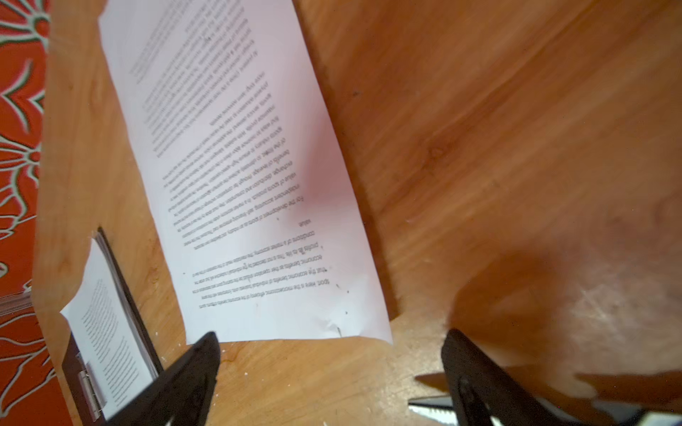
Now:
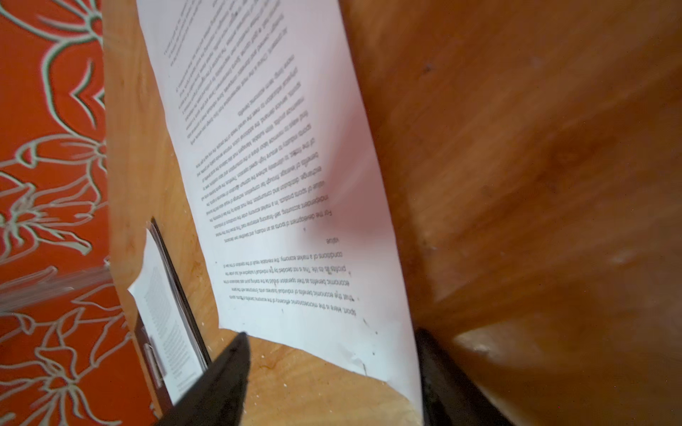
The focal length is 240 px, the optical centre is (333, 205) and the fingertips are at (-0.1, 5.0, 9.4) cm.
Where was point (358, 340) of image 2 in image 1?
[332, 306]
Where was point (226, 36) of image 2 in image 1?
[198, 57]
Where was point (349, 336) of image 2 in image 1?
[324, 305]
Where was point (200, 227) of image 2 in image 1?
[165, 239]
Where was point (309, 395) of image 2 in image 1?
[269, 376]
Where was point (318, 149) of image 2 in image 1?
[288, 146]
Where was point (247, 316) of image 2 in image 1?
[218, 321]
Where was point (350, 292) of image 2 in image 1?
[323, 264]
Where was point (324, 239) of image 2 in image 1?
[297, 223]
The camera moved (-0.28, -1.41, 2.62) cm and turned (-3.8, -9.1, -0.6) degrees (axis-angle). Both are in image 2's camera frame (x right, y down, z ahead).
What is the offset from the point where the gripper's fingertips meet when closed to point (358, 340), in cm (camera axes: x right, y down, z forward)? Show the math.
Match in image 1: (332, 306)
Lens distortion: small
With the camera's turn undone = (332, 306) rotated by (3.8, 9.1, 0.6) degrees = (369, 289)
Disparity in y = 289 - 340 = -51 px
Pixels from centre = 289 - 205 = 84 px
Depth = (focal length * move down - pixels from centre * move ahead) / disparity = (240 * (-1.41) - 84 * 2.62) / (-51) = (-338.4 - 220.08) / (-51) = -558.48 / (-51) = 11.0 cm
Right of the camera: about 1.2 cm
Down from the camera: about 5.8 cm
From the fingertips = (right, down, depth) - fingertips = (1.2, 5.8, 11.0) - (-0.1, 5.0, 9.4) = (1.3, 0.8, 1.6) cm
If I closed now, would that point be between the fingertips? maybe
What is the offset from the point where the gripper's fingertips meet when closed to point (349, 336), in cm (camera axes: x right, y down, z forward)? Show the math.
Match in image 1: (324, 305)
Lens distortion: small
With the camera's turn undone = (324, 305) rotated by (3.8, 9.1, 0.6) degrees = (361, 287)
Disparity in y = 287 - 336 = -49 px
Pixels from centre = 287 - 205 = 82 px
Depth = (focal length * move down - pixels from centre * move ahead) / disparity = (240 * (-1.41) - 82 * 2.62) / (-49) = (-338.4 - 214.84) / (-49) = -553.24 / (-49) = 11.3 cm
Right of the camera: about 0.8 cm
Down from the camera: about 5.8 cm
From the fingertips = (right, down, depth) - fingertips = (0.8, 5.8, 11.3) - (-0.1, 5.0, 9.4) = (0.9, 0.8, 1.9) cm
If I closed now, would that point be between the fingertips? maybe
